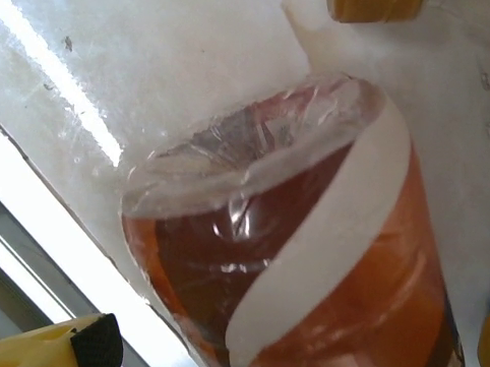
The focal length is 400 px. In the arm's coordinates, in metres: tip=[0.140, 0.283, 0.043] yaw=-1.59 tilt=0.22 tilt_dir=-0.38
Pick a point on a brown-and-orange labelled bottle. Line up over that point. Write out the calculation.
Brown-and-orange labelled bottle: at (279, 229)
Where the gripper would land: (300, 334)
Error right in the picture ~ -0.006 m
Error up in the picture ~ 0.038 m
Picture right, in the arm's axes = (cos(yaw), sin(yaw)) = (cos(-1.59), sin(-1.59)) = (-0.019, -1.000)
Picture up, in the arm's axes = (-sin(yaw), cos(yaw)) = (1.000, -0.019)
Move = error right * picture right + error up * picture up = -0.006 * (-0.019, -1.000) + 0.038 * (1.000, -0.019) = (0.038, 0.005) m
New position = tip + move = (0.140, 0.283) + (0.038, 0.005) = (0.178, 0.288) m
Length of the move = sqrt(0.038**2 + 0.005**2) = 0.038 m
Already lined up (within 0.02 m)? 0.038 >= 0.02, so no
